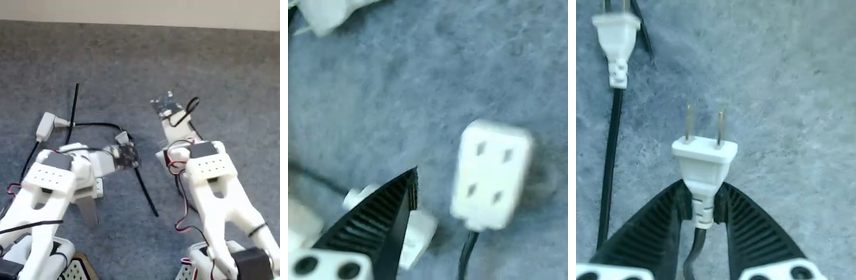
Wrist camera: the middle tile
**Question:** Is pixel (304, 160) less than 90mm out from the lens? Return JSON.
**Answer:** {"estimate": false}

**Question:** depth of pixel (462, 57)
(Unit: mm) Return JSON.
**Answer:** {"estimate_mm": 147}

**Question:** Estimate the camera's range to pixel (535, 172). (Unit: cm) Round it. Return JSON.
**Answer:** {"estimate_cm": 15}

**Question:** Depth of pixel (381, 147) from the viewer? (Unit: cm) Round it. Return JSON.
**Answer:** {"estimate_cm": 18}

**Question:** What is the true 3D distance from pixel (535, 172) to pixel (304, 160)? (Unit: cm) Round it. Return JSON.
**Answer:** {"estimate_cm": 17}

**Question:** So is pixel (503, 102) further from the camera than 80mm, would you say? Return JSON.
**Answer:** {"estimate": true}

